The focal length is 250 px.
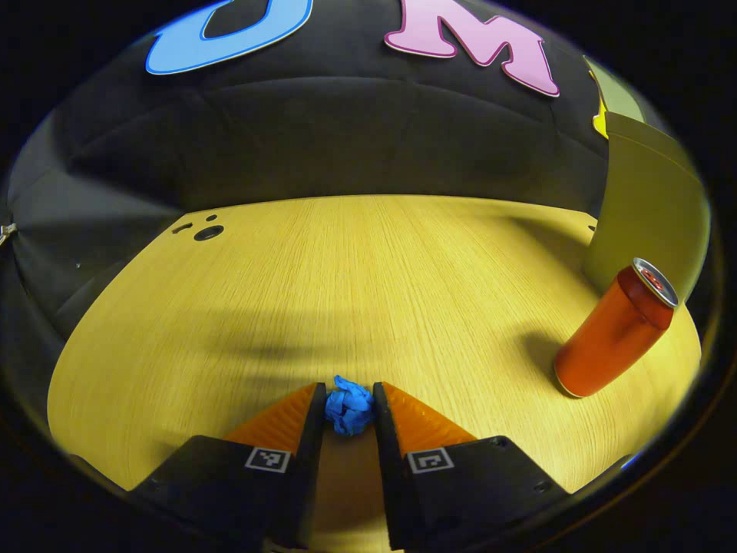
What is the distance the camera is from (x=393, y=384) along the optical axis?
15.1 cm

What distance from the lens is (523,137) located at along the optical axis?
33.0 centimetres

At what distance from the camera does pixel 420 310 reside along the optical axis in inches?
8.29

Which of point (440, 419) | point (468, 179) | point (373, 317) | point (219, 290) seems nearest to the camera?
point (440, 419)

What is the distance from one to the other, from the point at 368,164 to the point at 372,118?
96mm

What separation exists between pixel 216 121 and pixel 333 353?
16.32 inches

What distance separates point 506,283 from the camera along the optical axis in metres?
0.246

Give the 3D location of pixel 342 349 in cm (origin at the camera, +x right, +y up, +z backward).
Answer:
(-1.9, -6.2, -17.4)

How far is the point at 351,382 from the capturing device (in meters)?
0.131

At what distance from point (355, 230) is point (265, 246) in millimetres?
123

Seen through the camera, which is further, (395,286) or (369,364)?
(395,286)

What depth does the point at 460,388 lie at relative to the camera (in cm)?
14.7

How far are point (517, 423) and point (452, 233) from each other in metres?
0.287

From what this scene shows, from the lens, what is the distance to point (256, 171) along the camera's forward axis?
1.173ft

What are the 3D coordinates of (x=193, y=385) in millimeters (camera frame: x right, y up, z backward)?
(-129, -92, -132)

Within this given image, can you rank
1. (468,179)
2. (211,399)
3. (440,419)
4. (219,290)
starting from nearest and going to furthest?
(440,419) → (211,399) → (219,290) → (468,179)

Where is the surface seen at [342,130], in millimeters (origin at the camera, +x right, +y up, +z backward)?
(-36, 261, -322)

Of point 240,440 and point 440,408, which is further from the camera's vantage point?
point 440,408

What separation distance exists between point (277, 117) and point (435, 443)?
1.444 feet

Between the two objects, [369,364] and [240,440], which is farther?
[369,364]

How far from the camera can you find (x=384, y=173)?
403mm

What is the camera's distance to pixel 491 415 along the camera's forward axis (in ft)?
0.415

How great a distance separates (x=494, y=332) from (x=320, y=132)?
38.3cm
